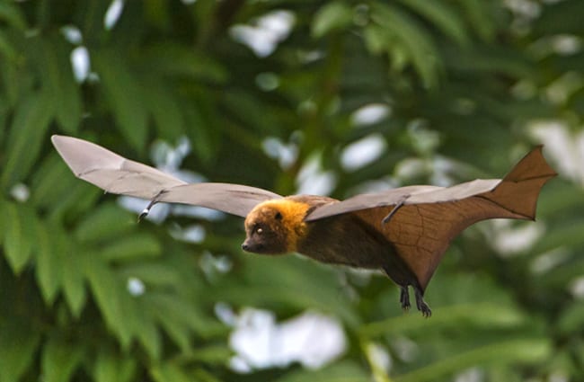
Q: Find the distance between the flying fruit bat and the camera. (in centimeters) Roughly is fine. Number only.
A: 247
